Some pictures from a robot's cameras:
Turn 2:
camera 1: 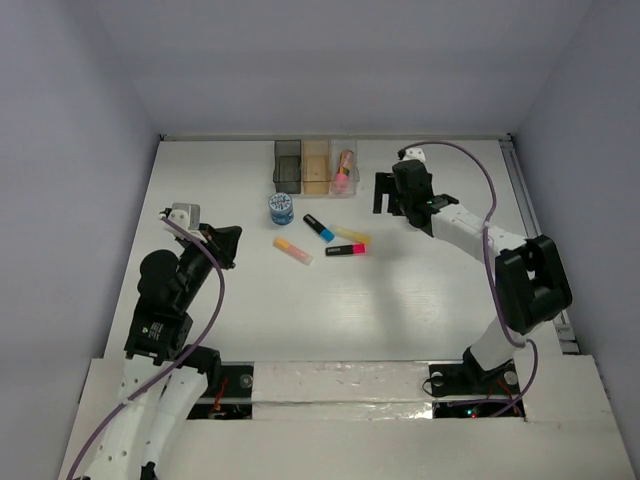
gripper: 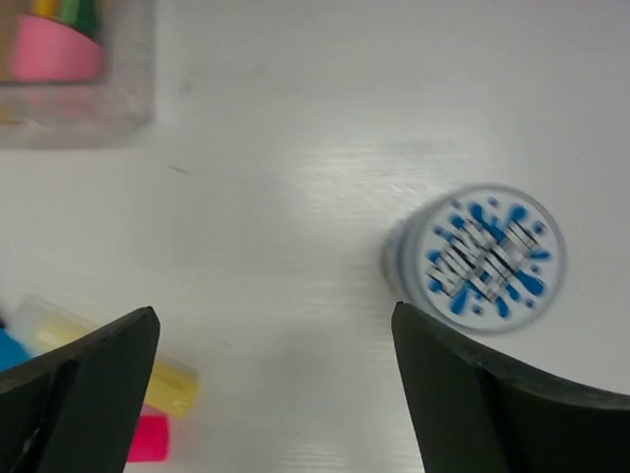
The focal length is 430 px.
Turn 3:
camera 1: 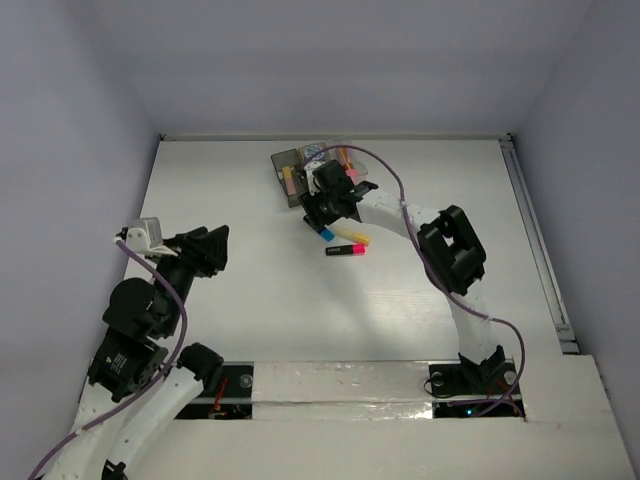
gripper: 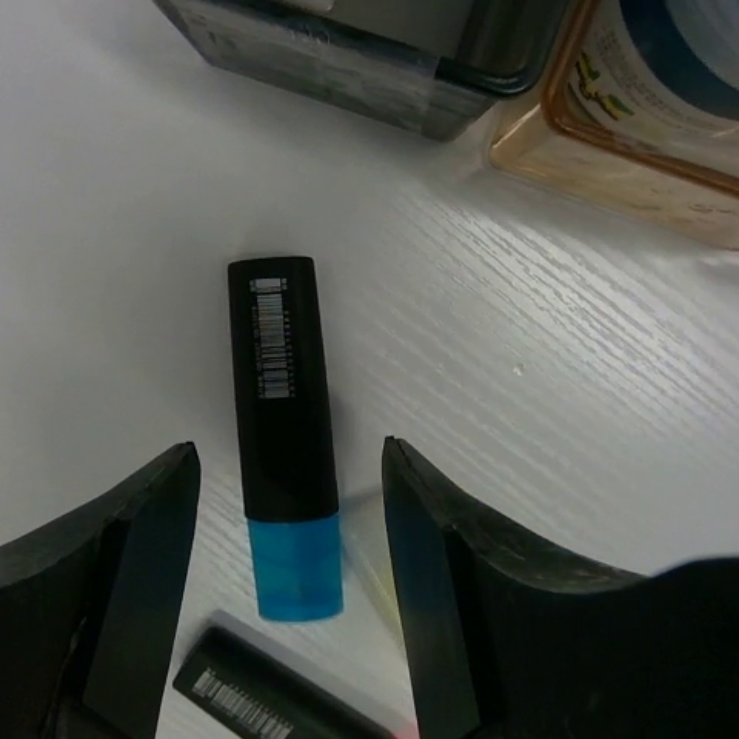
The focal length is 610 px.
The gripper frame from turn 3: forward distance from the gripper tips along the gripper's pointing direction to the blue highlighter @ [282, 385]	2.2 cm.
